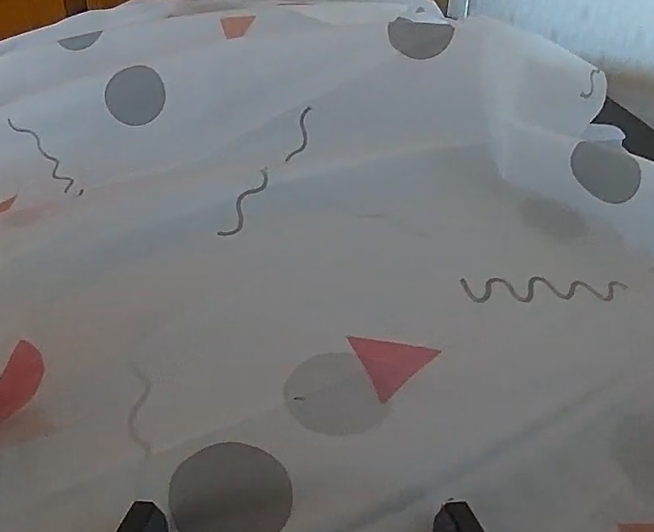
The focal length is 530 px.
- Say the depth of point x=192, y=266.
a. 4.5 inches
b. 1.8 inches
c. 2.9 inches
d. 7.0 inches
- d
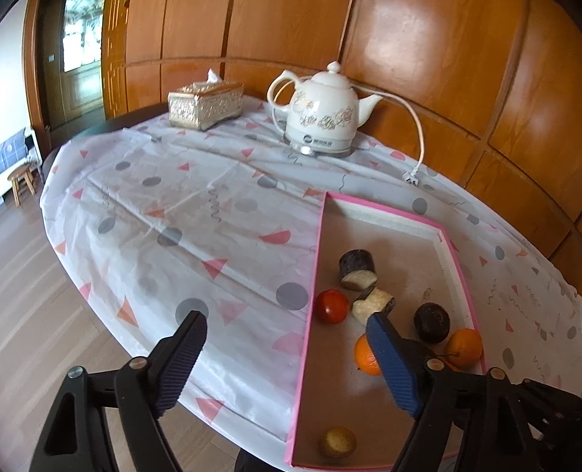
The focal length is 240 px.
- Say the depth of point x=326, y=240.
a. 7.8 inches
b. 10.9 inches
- b
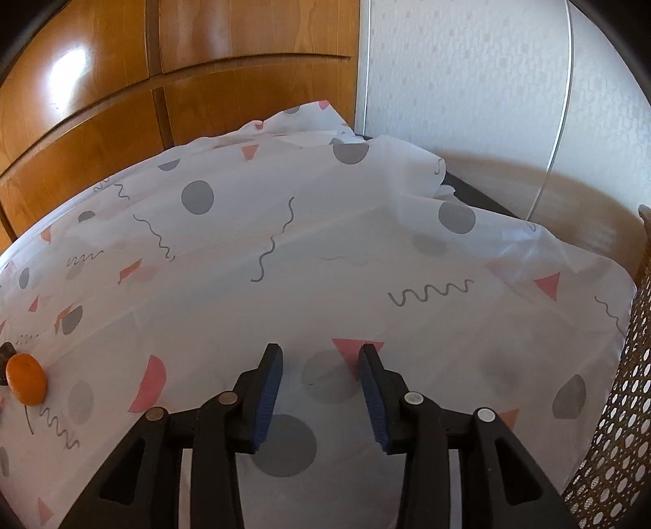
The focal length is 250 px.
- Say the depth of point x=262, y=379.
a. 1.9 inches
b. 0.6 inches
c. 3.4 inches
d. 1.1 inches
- c
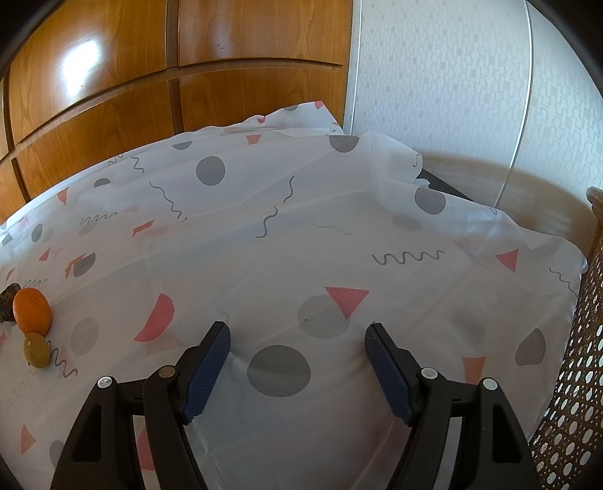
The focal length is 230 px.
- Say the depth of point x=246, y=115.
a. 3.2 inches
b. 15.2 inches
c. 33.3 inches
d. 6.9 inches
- b
